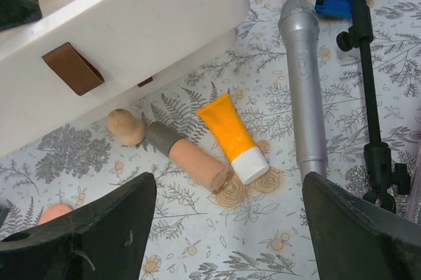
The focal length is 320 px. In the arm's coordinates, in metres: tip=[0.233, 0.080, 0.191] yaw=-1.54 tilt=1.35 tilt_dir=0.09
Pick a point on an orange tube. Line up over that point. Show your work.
Orange tube: pixel (230, 133)
Spot straight below the gripper: (285, 241)
Offset right in the picture ~ -0.048 m
Offset up in the picture ~ 0.118 m
Picture right, in the arm's axes = (cos(yaw), sin(yaw)) = (cos(-1.54), sin(-1.54)) = (0.031, -1.000)
Picture up, in the arm's axes = (-sin(yaw), cos(yaw)) = (1.000, 0.031)
Move = offset right * picture right + offset up * picture up = -0.048 * (0.031, -1.000) + 0.118 * (1.000, 0.031) = (0.117, 0.052) m
New position = tip + move = (0.233, 0.080) + (0.117, 0.052) = (0.350, 0.132) m
Distance to move = sqrt(0.117**2 + 0.052**2) = 0.128 m
Lined up already (within 0.02 m)? 0.128 >= 0.02, so no
